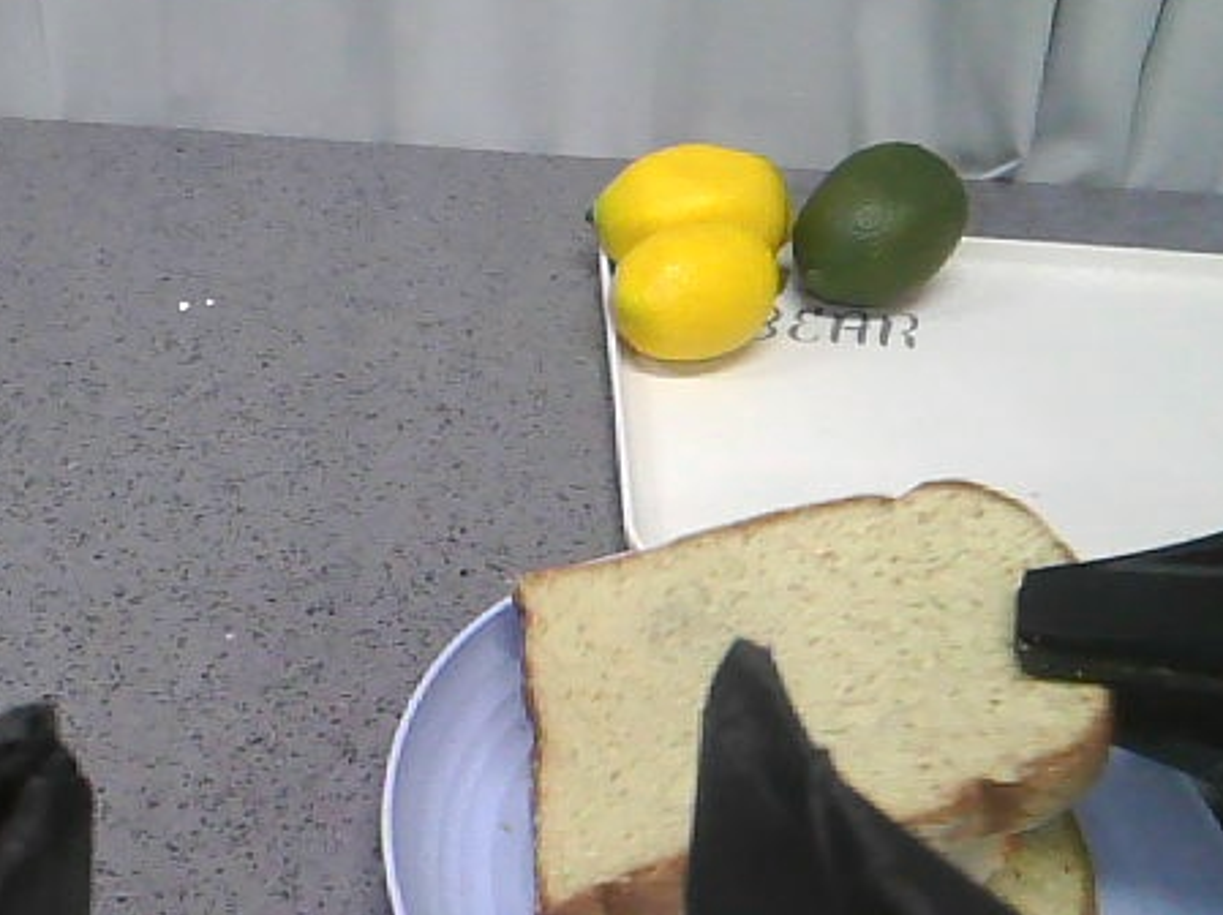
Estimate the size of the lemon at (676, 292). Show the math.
Real size ≈ 6.6 cm
Opposite edges: (611, 292), (774, 292)
Size in the image = 774 − 611 = 163 px
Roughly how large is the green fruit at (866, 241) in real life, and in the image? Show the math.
Real size ≈ 7.5 cm
Opposite edges: (822, 297), (935, 157)
Size in the image = √((935 − 822)² + (297 − 157)²) = 180 px
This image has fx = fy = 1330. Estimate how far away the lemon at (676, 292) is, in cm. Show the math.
Distance = focal length × real size / size in the image = 1330 × 6.6 / 163 = 53.9 cm
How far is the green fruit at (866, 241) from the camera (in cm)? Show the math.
Distance = focal length × real size / size in the image = 1330 × 7.5 / 180 = 55.4 cm
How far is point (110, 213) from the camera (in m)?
0.65
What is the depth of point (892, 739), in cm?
32.0
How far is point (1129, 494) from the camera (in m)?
0.51
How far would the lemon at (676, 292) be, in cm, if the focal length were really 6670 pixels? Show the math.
Distance = focal length × real size / size in the image = 6670 × 6.6 / 163 = 270.1 cm
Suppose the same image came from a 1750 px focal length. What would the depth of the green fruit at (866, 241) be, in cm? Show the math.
Distance = focal length × real size / size in the image = 1750 × 7.5 / 180 = 72.9 cm
